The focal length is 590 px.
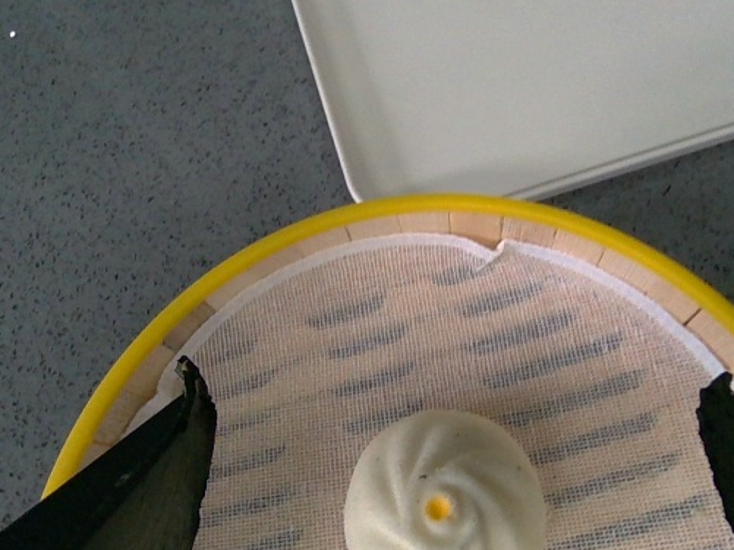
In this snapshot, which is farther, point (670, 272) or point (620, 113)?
point (620, 113)

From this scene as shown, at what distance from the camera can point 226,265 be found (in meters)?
0.192

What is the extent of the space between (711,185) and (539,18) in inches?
5.06

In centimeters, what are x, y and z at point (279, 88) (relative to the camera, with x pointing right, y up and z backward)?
(-4.6, 9.9, -31.2)

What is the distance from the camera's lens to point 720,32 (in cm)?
28.1

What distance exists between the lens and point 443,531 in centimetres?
14.9

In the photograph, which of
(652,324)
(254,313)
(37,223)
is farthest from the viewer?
(37,223)

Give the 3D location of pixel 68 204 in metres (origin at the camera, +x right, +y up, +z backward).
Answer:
(-0.151, 0.036, -0.304)

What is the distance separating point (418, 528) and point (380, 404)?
0.057 metres

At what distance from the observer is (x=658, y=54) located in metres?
0.280

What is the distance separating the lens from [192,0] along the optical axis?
1.189 ft

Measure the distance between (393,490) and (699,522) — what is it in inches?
3.81

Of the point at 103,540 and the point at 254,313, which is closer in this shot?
the point at 103,540

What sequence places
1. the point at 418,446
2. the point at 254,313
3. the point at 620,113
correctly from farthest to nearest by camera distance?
the point at 620,113, the point at 254,313, the point at 418,446

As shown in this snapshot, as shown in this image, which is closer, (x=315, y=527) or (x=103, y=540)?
(x=103, y=540)

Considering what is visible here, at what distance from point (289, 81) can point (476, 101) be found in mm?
101

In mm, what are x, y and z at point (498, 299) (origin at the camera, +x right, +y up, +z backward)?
(48, -9, -210)

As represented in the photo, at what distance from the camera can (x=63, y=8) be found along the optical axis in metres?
0.381

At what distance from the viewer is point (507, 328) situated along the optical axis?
0.207m

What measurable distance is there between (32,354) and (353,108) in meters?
0.188

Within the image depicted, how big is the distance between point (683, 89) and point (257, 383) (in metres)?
0.234

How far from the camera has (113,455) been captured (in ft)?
0.261

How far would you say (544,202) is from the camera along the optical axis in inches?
10.07
